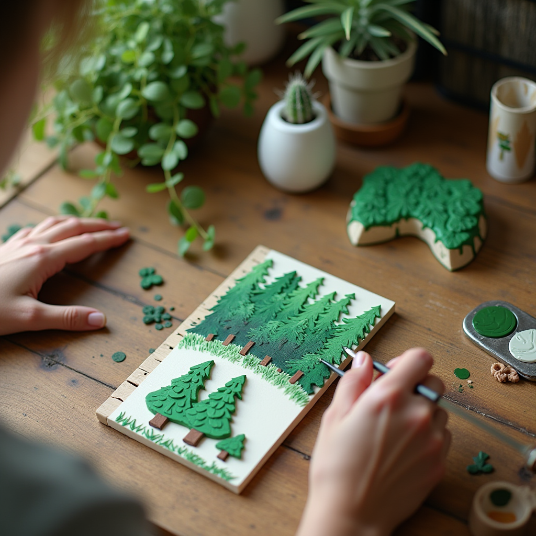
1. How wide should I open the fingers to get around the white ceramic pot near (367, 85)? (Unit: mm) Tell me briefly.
Looks like 86 millimetres.
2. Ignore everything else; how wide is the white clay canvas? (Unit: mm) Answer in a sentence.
I'd put it at 121 millimetres.
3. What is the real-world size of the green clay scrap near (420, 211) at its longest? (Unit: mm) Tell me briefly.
Roughly 128 millimetres.
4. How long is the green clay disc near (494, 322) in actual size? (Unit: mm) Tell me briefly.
Somewhere around 38 millimetres.
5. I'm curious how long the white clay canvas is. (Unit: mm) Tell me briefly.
Somewhere around 208 millimetres.
